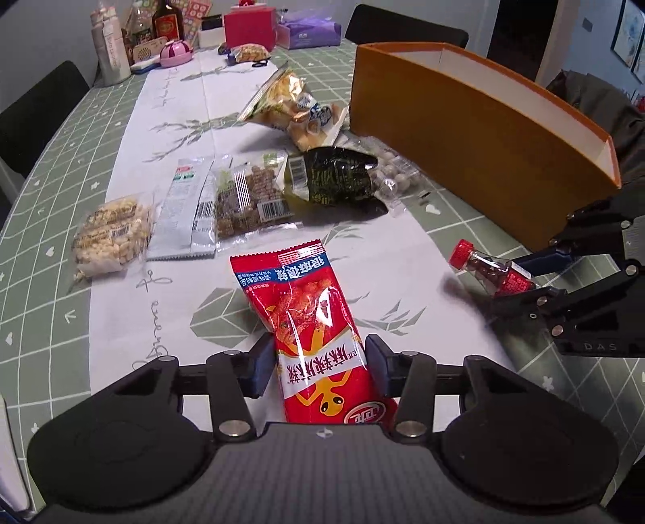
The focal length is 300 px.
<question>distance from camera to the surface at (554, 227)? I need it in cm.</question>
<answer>That's 21.3 centimeters.</answer>
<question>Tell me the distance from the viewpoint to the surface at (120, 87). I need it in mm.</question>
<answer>Roughly 507 millimeters.</answer>
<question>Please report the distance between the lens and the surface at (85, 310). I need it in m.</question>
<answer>About 0.188 meters.</answer>
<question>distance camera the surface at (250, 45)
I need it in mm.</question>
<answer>I'd say 524 millimeters.</answer>
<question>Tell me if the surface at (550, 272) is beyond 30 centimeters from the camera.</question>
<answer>no</answer>
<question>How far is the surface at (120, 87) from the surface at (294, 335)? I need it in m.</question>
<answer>0.767 meters or so.</answer>
